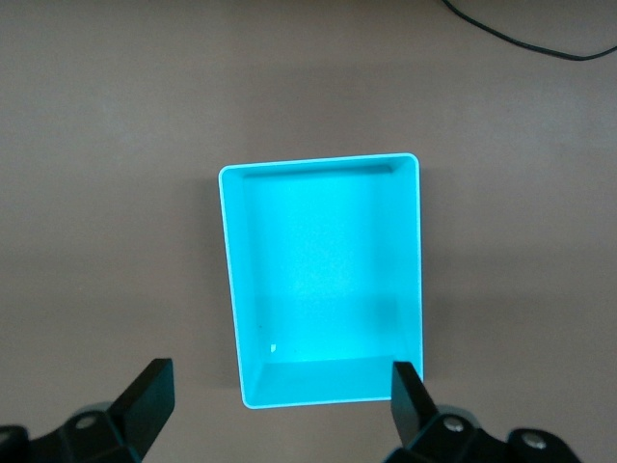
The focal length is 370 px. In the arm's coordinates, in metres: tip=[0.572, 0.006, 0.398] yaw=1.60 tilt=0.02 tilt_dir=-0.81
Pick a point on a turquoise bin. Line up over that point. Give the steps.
Turquoise bin: at (322, 231)
Spot straight below the gripper: (304, 239)
Error right in the image: about 0.027 m
Error up in the image: about 0.010 m
Image right, in the arm's axes = (cos(yaw), sin(yaw)) = (cos(1.60), sin(1.60)) = (-0.029, 1.000)
Image up, in the arm's axes = (-sin(yaw), cos(yaw)) = (-1.000, -0.029)
Move = error right * image right + error up * image up = 0.027 * (-0.029, 1.000) + 0.010 * (-1.000, -0.029) = (-0.011, 0.027) m
Goal = tip + move = (0.572, 0.006) + (-0.011, 0.027) = (0.561, 0.033) m
Length of the move = sqrt((-0.011)^2 + 0.027^2) = 0.029 m
Lined up already (within 0.02 m)? 0.029 >= 0.02, so no
